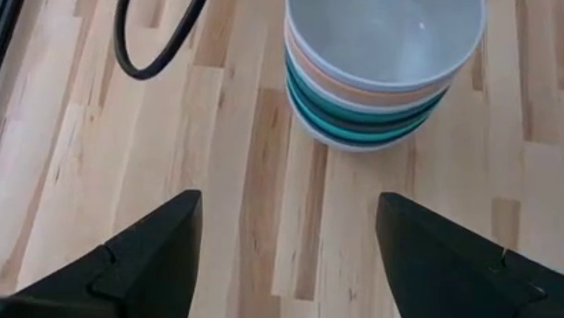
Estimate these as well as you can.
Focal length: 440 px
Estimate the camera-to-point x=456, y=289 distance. 75mm, roughly.
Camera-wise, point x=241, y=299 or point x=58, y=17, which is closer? It's point x=241, y=299.
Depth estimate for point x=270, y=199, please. Maybe 494mm.
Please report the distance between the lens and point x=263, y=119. I'd estimate 520mm.
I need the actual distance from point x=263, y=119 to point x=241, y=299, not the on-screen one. roughly 200mm
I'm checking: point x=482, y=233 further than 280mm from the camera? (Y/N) Y
